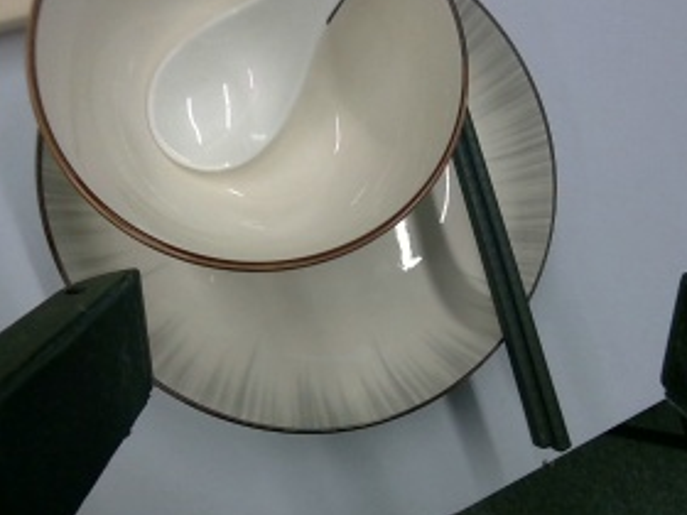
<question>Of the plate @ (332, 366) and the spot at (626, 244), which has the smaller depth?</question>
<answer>the plate @ (332, 366)</answer>
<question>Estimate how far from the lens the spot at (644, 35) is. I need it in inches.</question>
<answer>10.0in</answer>
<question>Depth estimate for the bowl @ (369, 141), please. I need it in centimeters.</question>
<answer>19.3cm</answer>
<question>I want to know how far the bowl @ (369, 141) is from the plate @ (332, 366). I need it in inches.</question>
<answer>3.3in</answer>
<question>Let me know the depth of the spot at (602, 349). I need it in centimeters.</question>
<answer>23.8cm</answer>
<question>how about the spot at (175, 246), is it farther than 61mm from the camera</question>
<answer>yes</answer>
